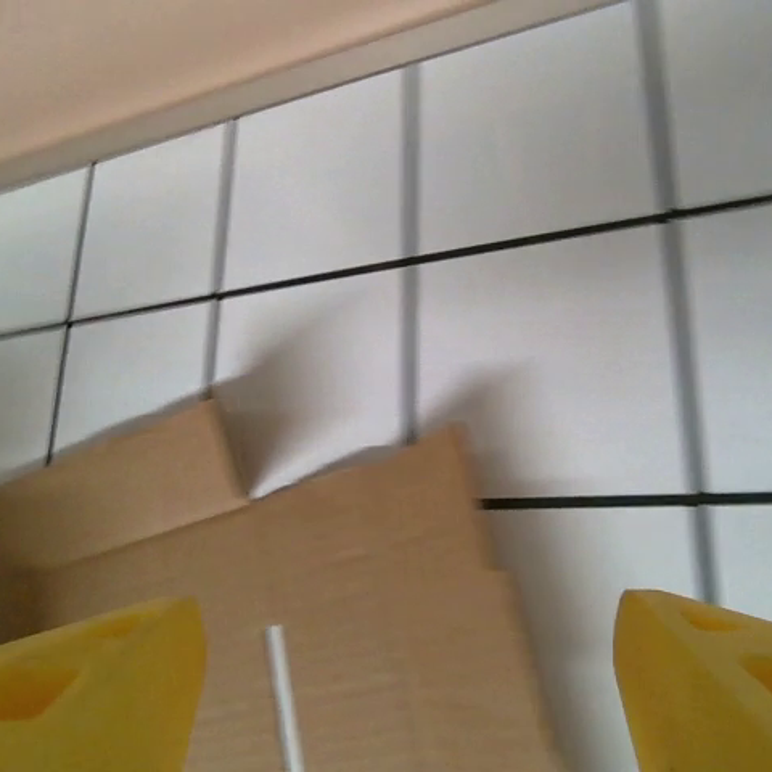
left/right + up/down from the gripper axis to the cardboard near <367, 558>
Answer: Left: 1.2cm and down: 9.2cm
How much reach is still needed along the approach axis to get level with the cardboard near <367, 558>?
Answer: Around 12.0cm
